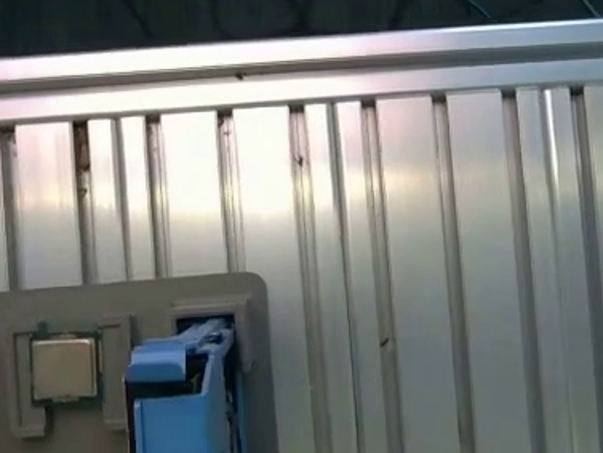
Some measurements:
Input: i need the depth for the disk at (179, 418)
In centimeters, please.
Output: Around 18.6 cm.
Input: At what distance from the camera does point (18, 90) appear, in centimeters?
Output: Around 36.0 cm.
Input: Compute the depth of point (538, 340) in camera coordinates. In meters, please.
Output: Around 0.350 m.
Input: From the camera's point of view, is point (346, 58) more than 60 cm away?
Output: No.
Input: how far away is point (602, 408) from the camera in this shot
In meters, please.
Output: Around 0.350 m.
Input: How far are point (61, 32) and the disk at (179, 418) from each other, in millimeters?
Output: Around 1183 mm.
